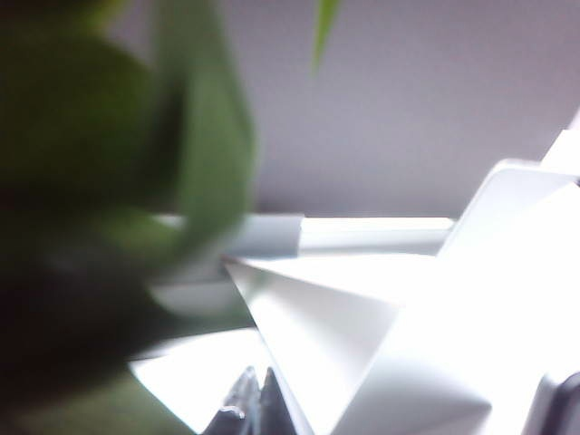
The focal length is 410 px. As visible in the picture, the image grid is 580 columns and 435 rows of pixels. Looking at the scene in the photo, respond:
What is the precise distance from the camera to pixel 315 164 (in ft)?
1.452

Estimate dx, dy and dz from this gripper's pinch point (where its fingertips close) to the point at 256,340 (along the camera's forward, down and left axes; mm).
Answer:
(252, 65, 26)

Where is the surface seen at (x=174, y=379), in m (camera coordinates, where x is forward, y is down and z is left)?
(0.295, 0.115, 0.088)

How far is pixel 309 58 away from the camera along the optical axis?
36.9 cm

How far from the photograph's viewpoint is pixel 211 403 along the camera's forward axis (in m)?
0.284

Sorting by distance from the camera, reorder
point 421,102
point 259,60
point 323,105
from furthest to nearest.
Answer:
point 421,102 > point 323,105 > point 259,60

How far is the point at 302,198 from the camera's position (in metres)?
0.461

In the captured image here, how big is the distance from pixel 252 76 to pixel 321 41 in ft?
0.233

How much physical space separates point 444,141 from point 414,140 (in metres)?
0.057

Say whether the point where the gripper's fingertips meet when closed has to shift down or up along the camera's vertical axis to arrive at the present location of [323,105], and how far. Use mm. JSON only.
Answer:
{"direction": "up", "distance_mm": 149}

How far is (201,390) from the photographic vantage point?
0.290m

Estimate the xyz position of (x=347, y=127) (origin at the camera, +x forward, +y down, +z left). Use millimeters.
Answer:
(436, -97, -53)

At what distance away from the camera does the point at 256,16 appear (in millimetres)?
326

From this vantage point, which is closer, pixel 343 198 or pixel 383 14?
pixel 383 14

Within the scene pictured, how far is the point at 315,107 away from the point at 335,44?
58 millimetres

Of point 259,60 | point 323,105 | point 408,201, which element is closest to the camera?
point 259,60

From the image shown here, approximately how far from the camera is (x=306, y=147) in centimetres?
42.3

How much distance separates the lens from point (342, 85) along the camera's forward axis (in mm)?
403

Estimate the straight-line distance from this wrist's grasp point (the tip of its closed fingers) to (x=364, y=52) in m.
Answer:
0.367

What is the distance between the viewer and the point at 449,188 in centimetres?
59.8

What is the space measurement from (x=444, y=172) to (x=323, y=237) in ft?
0.641

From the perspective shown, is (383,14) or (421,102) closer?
(383,14)

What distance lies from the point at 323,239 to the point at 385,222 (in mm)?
100

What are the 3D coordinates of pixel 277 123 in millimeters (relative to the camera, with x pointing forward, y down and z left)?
(390, -90, 19)

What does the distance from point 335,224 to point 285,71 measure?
21.3 centimetres

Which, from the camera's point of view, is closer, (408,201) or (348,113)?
(348,113)

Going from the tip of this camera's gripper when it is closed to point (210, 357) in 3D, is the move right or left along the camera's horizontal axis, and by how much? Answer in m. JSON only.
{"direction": "left", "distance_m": 0.058}
